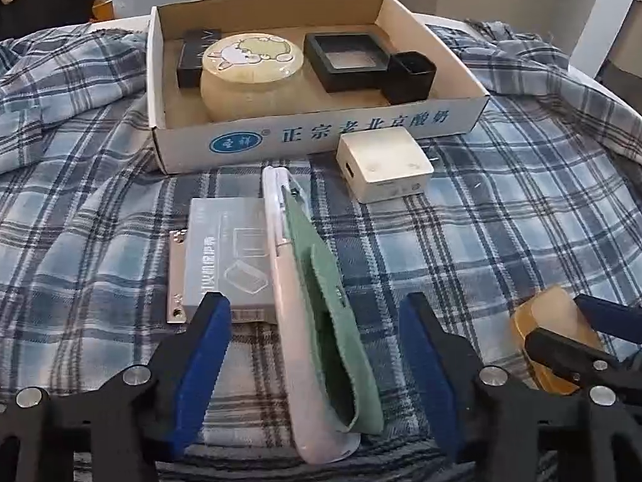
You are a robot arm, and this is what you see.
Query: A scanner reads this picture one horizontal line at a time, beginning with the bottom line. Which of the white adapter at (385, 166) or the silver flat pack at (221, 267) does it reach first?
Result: the silver flat pack
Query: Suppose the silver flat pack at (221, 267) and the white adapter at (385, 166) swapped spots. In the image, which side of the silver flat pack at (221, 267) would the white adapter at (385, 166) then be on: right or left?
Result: left
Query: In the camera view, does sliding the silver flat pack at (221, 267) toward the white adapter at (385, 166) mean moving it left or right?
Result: right
